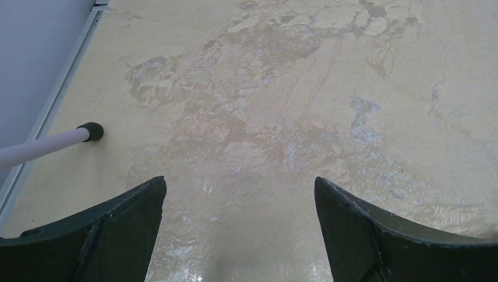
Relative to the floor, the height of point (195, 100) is 0.0 cm.
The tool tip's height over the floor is 8.9 cm.
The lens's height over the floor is 23.0 cm.
